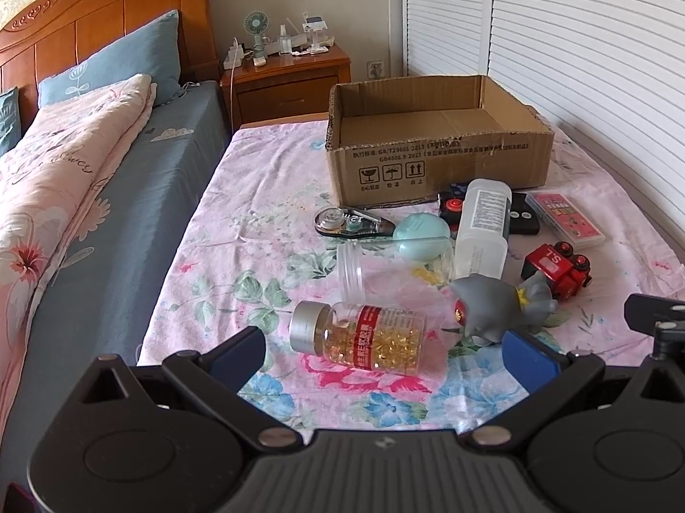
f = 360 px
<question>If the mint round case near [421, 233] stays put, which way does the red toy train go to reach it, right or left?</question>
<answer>left</answer>
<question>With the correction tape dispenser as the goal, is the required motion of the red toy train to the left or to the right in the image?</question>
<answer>left</answer>
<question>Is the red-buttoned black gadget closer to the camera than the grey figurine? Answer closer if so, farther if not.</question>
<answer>farther</answer>
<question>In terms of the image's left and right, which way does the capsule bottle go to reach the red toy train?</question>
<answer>right</answer>
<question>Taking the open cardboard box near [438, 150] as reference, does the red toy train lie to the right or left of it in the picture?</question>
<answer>right</answer>
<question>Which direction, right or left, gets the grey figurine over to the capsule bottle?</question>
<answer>left</answer>
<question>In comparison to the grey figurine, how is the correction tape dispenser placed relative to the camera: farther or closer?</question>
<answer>farther</answer>
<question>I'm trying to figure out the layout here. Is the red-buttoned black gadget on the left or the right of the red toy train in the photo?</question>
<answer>left</answer>
